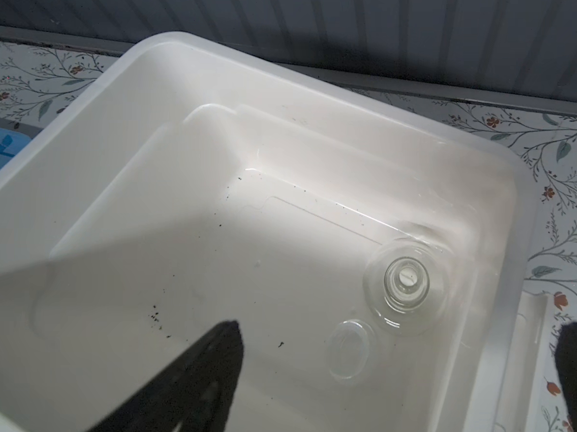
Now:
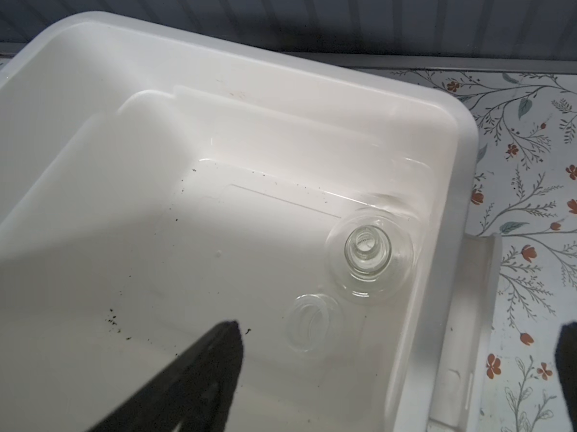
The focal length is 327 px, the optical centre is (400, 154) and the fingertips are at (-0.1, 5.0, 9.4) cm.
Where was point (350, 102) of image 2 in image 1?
[406, 142]
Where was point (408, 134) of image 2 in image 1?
[459, 177]
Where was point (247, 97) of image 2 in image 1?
[306, 122]
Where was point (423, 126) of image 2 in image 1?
[477, 173]
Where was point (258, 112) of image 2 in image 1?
[313, 137]
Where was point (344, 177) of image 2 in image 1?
[384, 203]
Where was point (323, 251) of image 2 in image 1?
[359, 274]
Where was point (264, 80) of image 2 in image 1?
[327, 111]
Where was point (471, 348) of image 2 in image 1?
[518, 404]
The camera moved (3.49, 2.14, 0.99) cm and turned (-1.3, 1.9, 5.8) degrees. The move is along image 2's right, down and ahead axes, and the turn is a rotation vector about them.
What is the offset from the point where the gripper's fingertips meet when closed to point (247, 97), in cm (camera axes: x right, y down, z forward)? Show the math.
In image 1: (306, 122)
Lens distortion: small
Corrected for the turn = (306, 122) rotated by (1.3, -1.9, -5.8) degrees = (291, 124)
Shift in x = 291 - 247 = 44 px
Pixels from centre = 291 - 400 = -109 px
Depth = (focal length * move right - pixels from centre * move ahead) / shift = (327 * 3.49 - (-109) * 0.99) / 44 = (1141.23 - (-107.91)) / 44 = 1249.14 / 44 = 28.4 cm
Right of the camera: about -13.2 cm
Down from the camera: about -4.7 cm
Offset = (right, down, depth) - fingertips = (-13.2, -4.7, 28.4) - (-0.1, 5.0, 9.4) = (-13.1, -9.7, 19.0) cm
Between the fingers? no
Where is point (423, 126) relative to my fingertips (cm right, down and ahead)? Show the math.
In image 1: (477, 173)
Lens distortion: small
Corrected for the turn = (477, 173) rotated by (1.3, -1.9, -5.8) degrees = (467, 158)
Shift in x = 467 - 423 = 44 px
Pixels from centre = 467 - 400 = 67 px
Depth = (focal length * move right - pixels from centre * move ahead) / shift = (327 * 3.49 - 67 * 0.99) / 44 = (1141.23 - 66.33) / 44 = 1074.9 / 44 = 24.4 cm
Right of the camera = (x - centre x) * depth / focal length = (423 - 400) * 24.4 / 327 = 1.7 cm
Down from the camera = (y - centre y) * depth / focal length = (126 - 154) * 24.4 / 327 = -2.1 cm
Offset = (right, down, depth) - fingertips = (1.7, -2.1, 24.4) - (-0.1, 5.0, 9.4) = (1.8, -7.1, 15.0) cm
Between the fingers? no
